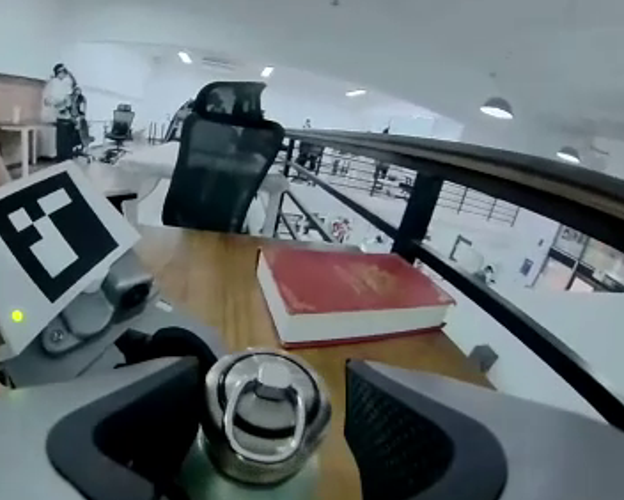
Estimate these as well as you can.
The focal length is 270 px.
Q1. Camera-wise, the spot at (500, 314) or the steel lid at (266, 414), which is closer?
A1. The steel lid at (266, 414).

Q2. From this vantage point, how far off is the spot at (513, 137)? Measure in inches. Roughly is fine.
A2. Approx. 175 in.

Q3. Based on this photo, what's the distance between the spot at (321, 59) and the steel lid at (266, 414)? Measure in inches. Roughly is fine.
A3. Approx. 177 in.

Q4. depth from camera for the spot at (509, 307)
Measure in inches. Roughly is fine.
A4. Approx. 15 in.

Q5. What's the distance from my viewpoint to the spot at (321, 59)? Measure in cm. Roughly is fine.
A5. Approx. 350 cm.

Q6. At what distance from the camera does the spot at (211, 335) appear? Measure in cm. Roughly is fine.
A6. Approx. 17 cm.

